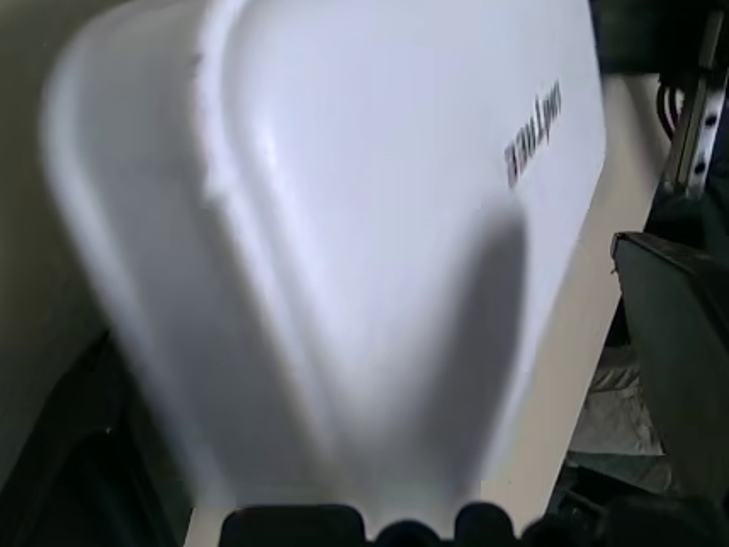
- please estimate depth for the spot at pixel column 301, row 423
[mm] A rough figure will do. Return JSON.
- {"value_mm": 80}
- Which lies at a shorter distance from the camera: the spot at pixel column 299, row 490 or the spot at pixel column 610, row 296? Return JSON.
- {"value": "spot at pixel column 299, row 490"}
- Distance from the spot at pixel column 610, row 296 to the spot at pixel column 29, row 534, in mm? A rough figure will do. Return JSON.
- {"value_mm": 332}
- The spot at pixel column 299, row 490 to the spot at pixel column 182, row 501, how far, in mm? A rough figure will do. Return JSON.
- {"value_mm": 19}
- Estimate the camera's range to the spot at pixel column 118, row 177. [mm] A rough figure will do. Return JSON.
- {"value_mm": 73}
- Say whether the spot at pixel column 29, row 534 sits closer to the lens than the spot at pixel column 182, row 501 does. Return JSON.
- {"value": true}
